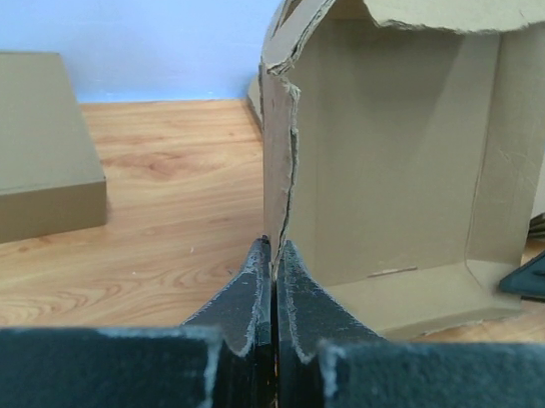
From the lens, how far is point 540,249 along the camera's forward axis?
1.991 feet

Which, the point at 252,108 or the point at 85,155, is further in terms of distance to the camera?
the point at 252,108

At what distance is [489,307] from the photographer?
41.2cm

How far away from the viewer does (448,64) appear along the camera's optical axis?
0.336m

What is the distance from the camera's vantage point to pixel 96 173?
411 millimetres

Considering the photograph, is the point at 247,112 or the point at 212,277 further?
the point at 247,112

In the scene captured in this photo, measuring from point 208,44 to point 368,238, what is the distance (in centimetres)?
41.9

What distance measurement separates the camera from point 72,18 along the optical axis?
1.775ft

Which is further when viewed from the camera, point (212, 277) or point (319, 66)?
point (212, 277)

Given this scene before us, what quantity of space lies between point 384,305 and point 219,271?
0.163m

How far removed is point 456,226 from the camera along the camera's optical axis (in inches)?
16.34

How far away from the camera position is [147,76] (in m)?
0.638

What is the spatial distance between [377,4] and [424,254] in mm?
249

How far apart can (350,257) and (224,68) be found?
42.7cm

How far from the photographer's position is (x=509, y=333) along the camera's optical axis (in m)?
0.471

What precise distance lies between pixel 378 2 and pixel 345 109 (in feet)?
0.291

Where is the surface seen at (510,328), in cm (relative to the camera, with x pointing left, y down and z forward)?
(-26.6, 13.9, 47.8)

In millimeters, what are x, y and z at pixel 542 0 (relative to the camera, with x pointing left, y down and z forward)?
(-187, -141, 291)

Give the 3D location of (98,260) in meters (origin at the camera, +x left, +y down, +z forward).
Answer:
(0.165, 0.054, 0.413)

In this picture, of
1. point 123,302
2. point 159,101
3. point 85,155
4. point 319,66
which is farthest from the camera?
point 159,101

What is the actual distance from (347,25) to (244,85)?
0.446 m

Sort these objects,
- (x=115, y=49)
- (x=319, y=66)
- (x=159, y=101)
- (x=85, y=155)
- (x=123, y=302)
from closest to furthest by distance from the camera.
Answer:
(x=319, y=66), (x=123, y=302), (x=85, y=155), (x=115, y=49), (x=159, y=101)

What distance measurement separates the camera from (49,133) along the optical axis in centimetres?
43.7
